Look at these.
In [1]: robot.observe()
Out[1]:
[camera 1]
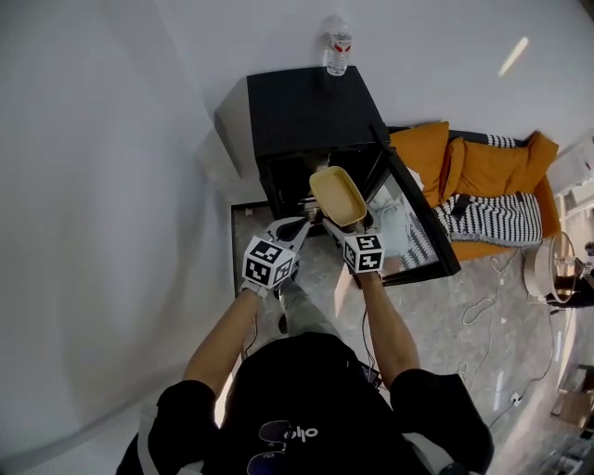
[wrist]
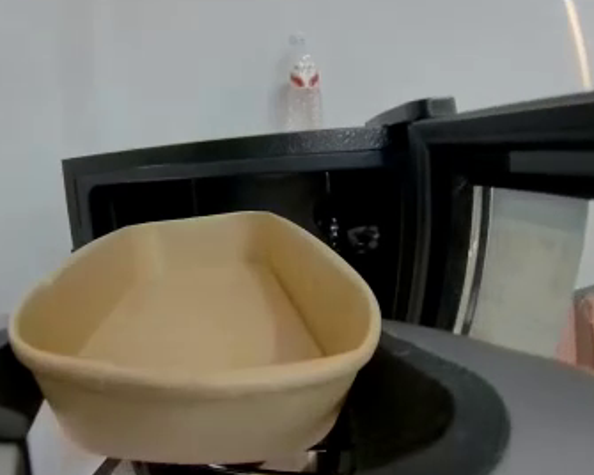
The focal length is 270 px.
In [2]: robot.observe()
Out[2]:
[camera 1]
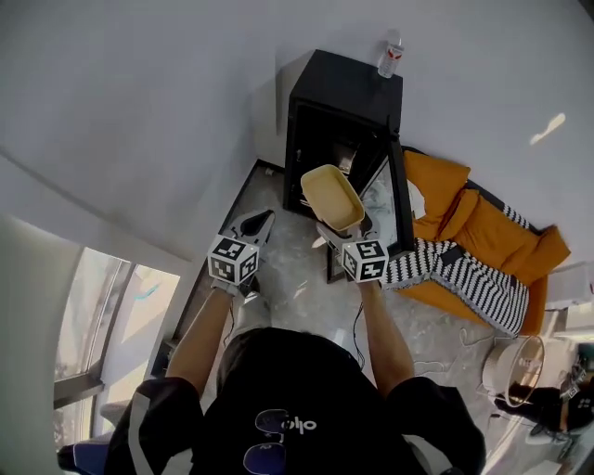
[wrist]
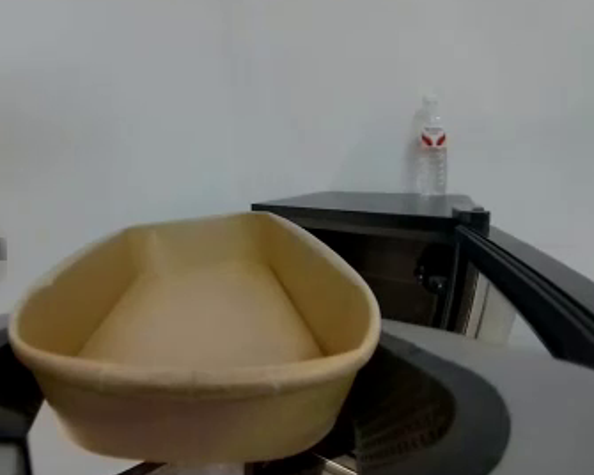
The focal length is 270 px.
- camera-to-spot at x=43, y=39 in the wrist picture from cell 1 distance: 0.351 m
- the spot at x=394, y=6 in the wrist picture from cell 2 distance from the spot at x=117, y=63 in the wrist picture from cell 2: 0.764 m
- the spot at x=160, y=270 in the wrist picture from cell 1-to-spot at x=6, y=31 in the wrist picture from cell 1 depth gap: 0.063 m
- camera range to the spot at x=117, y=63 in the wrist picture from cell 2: 0.496 m
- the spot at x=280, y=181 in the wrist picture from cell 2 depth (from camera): 0.892 m
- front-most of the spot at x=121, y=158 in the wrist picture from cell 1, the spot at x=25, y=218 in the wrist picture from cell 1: the spot at x=121, y=158 in the wrist picture from cell 1
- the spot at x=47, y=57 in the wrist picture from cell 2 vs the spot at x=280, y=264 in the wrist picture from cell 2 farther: the spot at x=47, y=57 in the wrist picture from cell 2
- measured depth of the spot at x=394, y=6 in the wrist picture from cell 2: 0.583 m
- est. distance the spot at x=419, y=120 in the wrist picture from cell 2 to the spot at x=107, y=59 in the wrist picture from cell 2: 0.822 m
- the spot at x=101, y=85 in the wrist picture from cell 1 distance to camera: 0.489 m
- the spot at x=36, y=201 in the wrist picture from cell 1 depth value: 0.420 m
